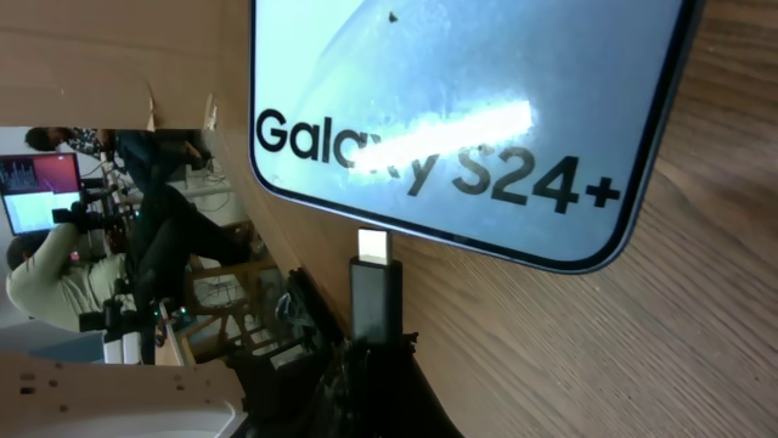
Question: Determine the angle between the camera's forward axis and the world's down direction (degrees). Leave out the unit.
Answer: 51

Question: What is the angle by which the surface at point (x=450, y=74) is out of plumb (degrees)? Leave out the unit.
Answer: 67

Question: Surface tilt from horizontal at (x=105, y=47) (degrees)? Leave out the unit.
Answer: 76

